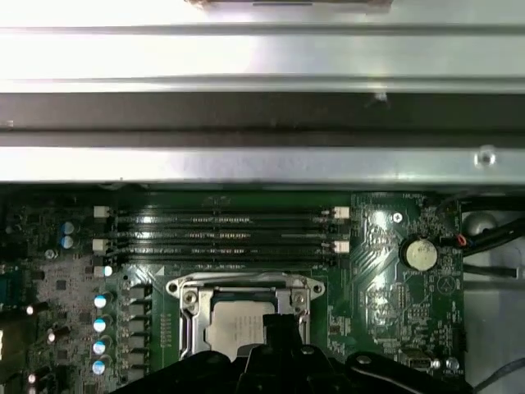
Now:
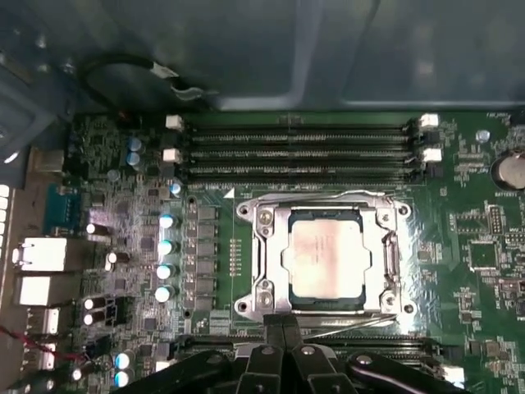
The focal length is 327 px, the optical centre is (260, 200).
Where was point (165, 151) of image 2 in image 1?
[94, 241]
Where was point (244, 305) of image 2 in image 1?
hidden
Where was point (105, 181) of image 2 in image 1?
[44, 259]
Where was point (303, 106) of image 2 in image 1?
[228, 188]
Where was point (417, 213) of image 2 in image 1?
[331, 290]
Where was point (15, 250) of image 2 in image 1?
out of view
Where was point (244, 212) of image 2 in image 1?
[173, 289]
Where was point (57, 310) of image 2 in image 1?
[2, 386]
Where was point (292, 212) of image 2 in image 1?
[215, 292]
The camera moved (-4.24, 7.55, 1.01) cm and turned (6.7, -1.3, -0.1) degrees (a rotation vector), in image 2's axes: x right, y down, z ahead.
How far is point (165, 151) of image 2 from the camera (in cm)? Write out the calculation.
Match in image 1: (94, 241)
Lens distortion: small
Corrected for the turn = (94, 241) rotated by (-6.7, 1.3, 0.1) degrees = (100, 280)
Disparity in y = 280 − 151 = 129 px
Pixels from centre = 280 − 200 = 80 px
Depth = (focal length × move down − pixels from centre × move ahead) / disparity = (327 × 7.55 − 80 × 1.01) / 129 = (2468.85 − 80.8) / 129 = 2388.05 / 129 = 18.5 cm
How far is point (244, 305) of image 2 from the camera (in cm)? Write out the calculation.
Match in image 1: hidden, so can't triangulate
Estimated depth ≈ 18.8 cm
